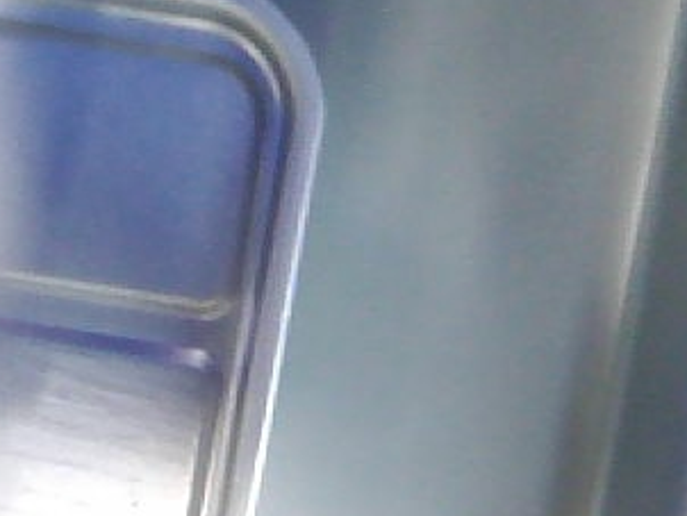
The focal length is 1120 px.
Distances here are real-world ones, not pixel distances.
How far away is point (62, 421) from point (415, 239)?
0.060m

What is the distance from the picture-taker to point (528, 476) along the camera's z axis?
179 millimetres

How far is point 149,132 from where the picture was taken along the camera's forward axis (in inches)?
6.46

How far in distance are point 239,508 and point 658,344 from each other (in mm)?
66

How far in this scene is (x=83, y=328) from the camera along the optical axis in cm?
16.2

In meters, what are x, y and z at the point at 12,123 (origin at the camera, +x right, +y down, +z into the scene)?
(-0.048, -0.020, 0.162)

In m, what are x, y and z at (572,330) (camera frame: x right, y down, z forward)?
(0.034, 0.011, 0.177)

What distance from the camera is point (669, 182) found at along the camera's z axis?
171mm

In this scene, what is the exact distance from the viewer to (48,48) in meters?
0.162

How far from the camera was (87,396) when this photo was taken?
159 millimetres

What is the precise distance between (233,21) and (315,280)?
41mm

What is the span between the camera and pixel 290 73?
164 millimetres

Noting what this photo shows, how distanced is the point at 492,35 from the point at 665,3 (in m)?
0.024

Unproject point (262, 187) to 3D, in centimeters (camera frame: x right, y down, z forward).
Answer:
(-1.2, -1.1, 16.7)

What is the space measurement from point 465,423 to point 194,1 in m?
0.076

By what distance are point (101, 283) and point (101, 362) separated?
0.040ft

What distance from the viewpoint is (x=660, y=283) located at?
172mm

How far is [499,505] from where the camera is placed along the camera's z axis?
7.05 inches
